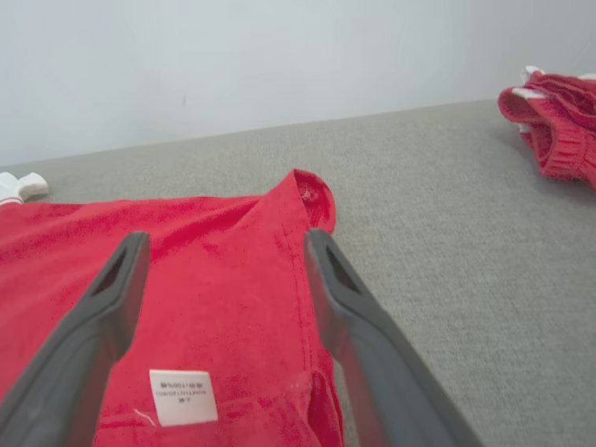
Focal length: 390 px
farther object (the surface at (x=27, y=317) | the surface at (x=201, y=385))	the surface at (x=27, y=317)
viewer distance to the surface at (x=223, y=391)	183 mm
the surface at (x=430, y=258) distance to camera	250 mm
